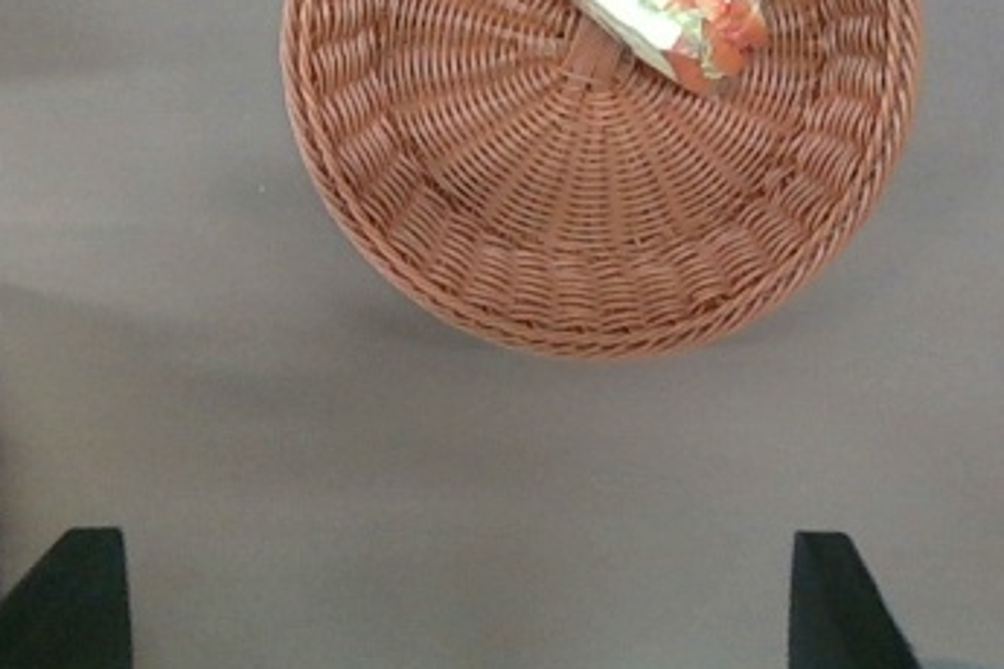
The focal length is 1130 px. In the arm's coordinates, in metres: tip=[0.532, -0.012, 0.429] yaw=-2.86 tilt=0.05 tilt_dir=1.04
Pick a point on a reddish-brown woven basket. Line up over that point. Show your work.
Reddish-brown woven basket: at (566, 202)
Spot straight below the gripper: (550, 129)
Error right in the image ≈ 0.008 m
Error up in the image ≈ -0.038 m
Image right, in the arm's axes = (cos(yaw), sin(yaw)) = (cos(-2.86), sin(-2.86)) = (-0.961, -0.278)
Image up, in the arm's axes = (-sin(yaw), cos(yaw)) = (0.278, -0.961)
Move = error right × image right + error up × image up = 0.008 × (-0.961, -0.278) + (-0.038) × (0.278, -0.961) = (-0.018, 0.034) m
Goal = tip + move = (0.532, -0.012) + (-0.018, 0.034) = (0.514, 0.022) m
Distance to move = √((-0.018)² + 0.034²) = 0.038 m
Lined up before moving (within 0.02 m)? 0.038 ≥ 0.02, so no
